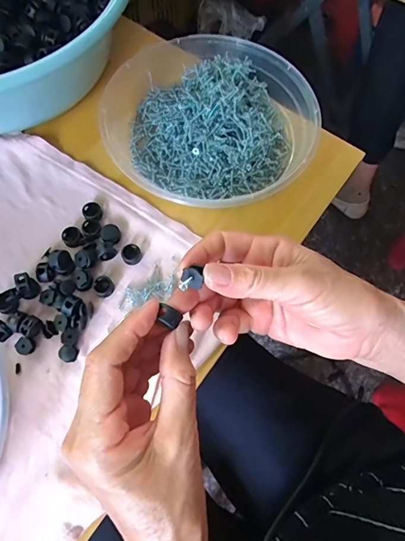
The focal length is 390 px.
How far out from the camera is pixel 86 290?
32.8cm

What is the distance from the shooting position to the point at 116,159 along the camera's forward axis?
0.342m

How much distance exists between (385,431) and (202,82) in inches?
16.33

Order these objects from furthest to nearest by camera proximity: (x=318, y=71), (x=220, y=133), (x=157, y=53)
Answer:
(x=318, y=71) → (x=157, y=53) → (x=220, y=133)

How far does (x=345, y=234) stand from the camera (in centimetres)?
96.3

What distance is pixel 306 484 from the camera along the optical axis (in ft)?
1.161

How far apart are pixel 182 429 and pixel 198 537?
5.7 cm

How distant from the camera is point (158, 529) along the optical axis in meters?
0.191

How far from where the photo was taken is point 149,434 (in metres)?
0.199

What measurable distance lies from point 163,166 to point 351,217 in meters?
0.722

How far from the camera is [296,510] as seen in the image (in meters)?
0.337

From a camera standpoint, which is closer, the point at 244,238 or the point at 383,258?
the point at 244,238

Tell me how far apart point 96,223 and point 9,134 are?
0.454ft

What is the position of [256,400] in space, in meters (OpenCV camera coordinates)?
(0.057, 0.138, 0.411)

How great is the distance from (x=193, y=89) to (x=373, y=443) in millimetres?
407

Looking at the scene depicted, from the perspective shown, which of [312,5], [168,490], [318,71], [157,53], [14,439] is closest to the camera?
[168,490]

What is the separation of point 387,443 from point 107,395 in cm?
34.6

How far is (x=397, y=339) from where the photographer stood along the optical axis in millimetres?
246

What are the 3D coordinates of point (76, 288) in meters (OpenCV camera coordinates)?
(-0.106, 0.015, 0.326)

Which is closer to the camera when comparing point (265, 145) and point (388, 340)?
point (388, 340)

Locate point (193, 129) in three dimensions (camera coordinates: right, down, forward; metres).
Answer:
(-0.009, -0.133, 0.367)

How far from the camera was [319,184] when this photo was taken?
1.303 feet
